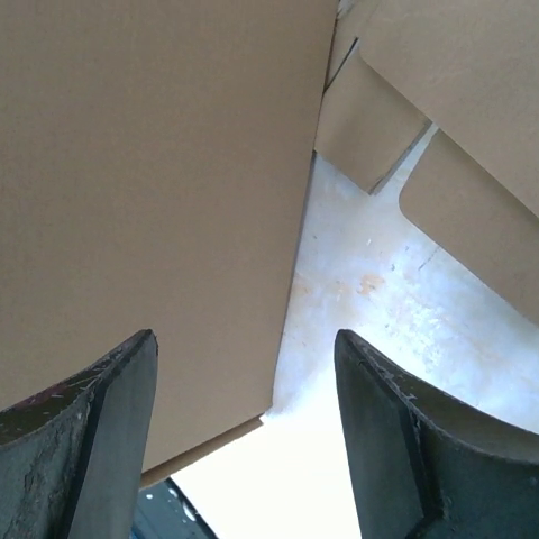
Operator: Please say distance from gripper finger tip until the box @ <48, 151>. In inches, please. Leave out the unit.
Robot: 3.4
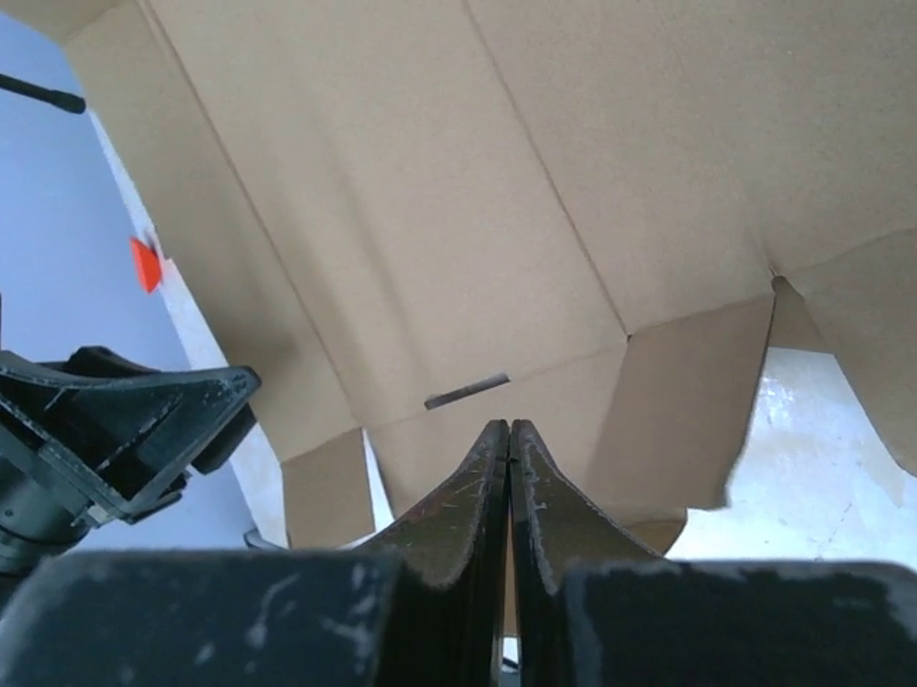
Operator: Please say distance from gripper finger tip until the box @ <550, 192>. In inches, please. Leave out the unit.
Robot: 3.7
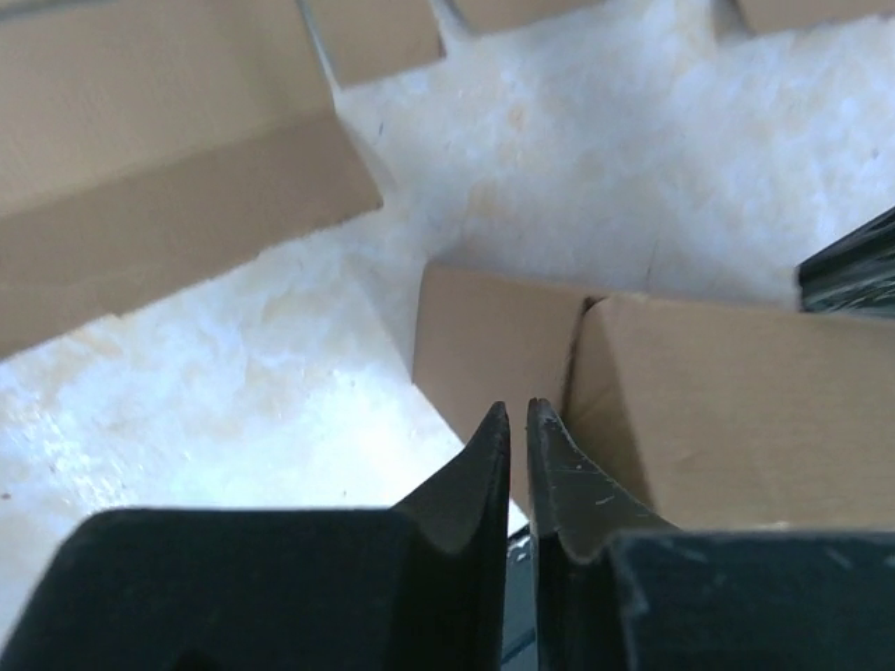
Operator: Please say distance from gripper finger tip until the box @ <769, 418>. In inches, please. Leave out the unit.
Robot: 2.3
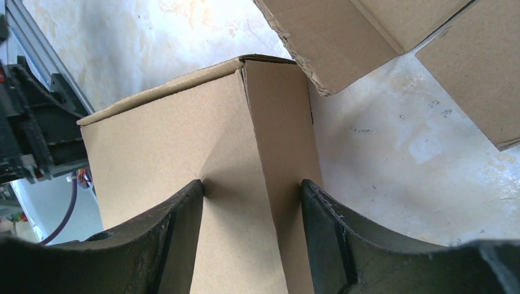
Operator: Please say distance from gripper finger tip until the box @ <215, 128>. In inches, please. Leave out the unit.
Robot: 1.5
